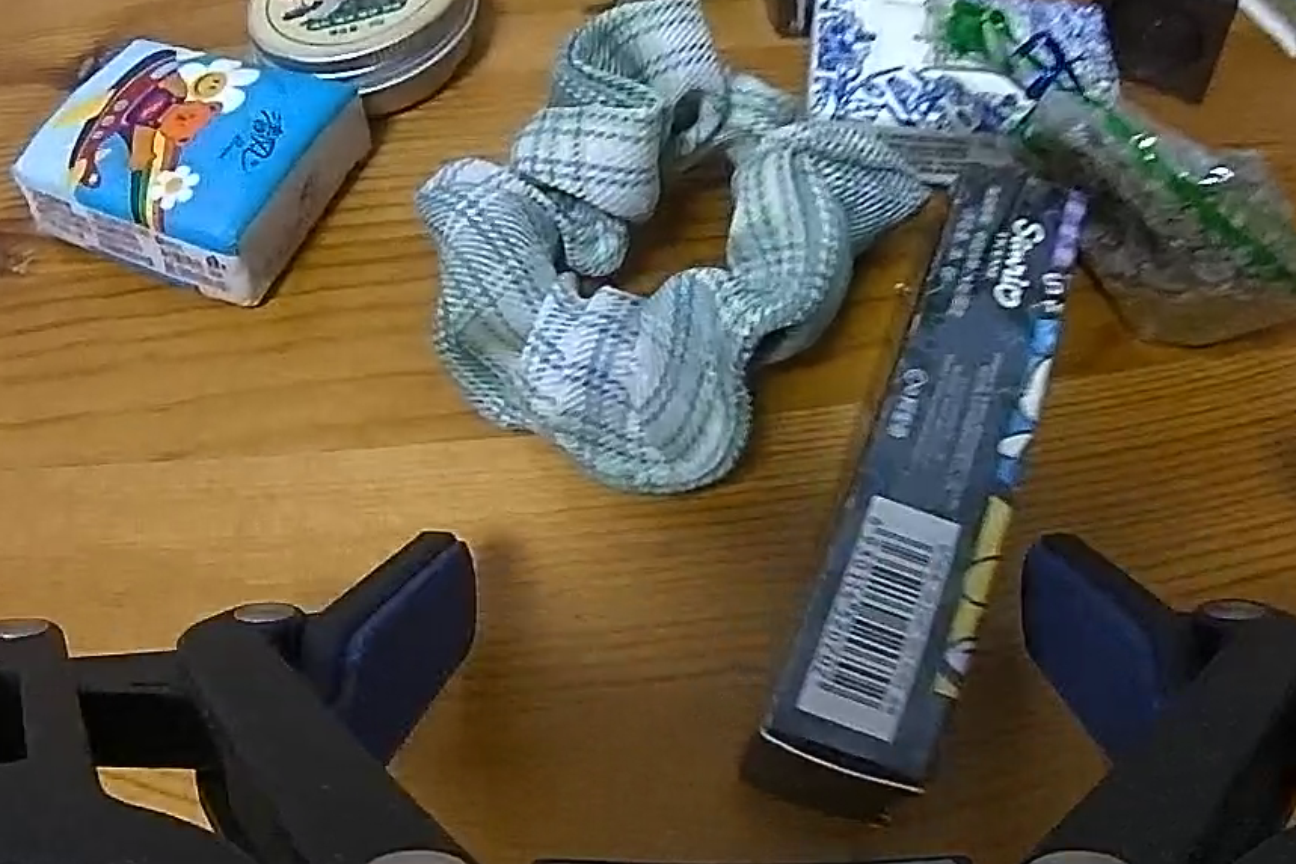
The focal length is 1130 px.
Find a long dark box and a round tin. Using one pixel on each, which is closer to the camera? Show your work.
Long dark box: at (934, 459), depth ≈ 16.2 cm
Round tin: at (364, 6), depth ≈ 23.3 cm
Depths: 16.2 < 23.3
Closer: long dark box
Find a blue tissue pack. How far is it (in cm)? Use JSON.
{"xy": [195, 165], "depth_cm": 20.0}
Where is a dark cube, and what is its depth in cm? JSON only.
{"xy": [1168, 6], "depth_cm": 23.4}
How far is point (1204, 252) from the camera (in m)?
0.174
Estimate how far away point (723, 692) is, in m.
0.164
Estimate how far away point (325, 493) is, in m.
0.183
